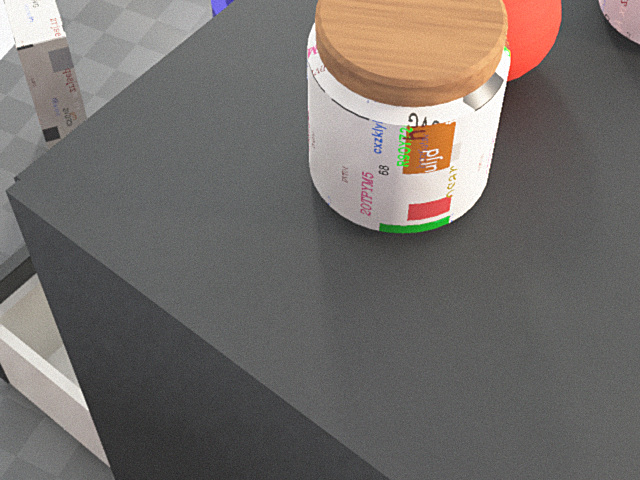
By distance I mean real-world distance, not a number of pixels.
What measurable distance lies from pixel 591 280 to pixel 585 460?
8.5 centimetres

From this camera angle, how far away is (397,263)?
0.493 metres

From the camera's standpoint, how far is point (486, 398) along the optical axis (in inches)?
17.91

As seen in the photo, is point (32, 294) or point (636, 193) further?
point (32, 294)

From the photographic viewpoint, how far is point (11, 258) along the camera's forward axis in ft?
2.665

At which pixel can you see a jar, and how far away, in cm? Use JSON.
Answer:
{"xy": [404, 107], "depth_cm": 43.5}

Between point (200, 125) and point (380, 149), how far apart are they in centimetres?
12.2

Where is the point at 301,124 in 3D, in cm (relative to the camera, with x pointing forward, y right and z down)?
(53.9, -0.9, -5.6)

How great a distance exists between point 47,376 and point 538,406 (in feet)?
1.417

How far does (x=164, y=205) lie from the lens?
0.512 m

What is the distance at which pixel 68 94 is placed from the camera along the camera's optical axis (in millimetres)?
900

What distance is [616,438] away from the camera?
445mm

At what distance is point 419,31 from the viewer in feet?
1.436

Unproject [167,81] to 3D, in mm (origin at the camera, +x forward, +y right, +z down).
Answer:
(556, -76, -79)

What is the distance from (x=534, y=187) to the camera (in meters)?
0.517

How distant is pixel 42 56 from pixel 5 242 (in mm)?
192

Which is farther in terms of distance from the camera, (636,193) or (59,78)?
(59,78)

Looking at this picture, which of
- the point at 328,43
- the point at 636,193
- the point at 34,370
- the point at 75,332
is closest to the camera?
the point at 328,43
